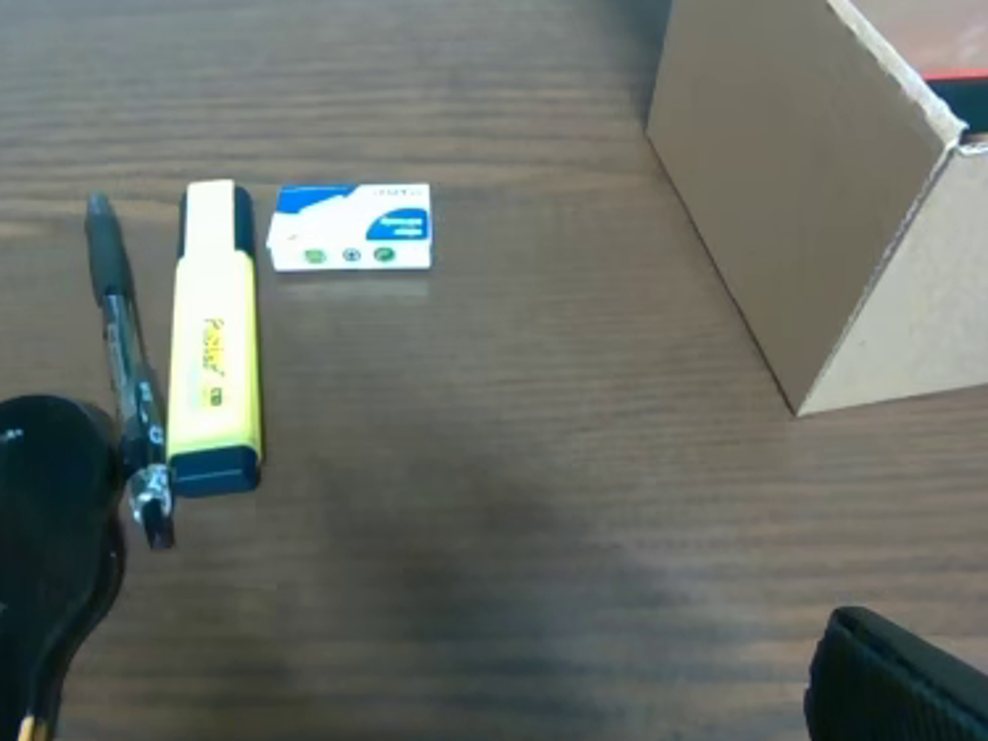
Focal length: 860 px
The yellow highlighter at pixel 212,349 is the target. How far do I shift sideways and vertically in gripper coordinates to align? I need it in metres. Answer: left by 0.057, down by 0.037
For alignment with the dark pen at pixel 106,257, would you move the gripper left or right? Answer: left
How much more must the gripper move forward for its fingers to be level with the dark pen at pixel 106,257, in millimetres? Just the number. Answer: 195
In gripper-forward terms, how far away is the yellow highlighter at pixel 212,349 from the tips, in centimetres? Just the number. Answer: 15.3
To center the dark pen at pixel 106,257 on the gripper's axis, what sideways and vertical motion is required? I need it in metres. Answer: left by 0.100, down by 0.025
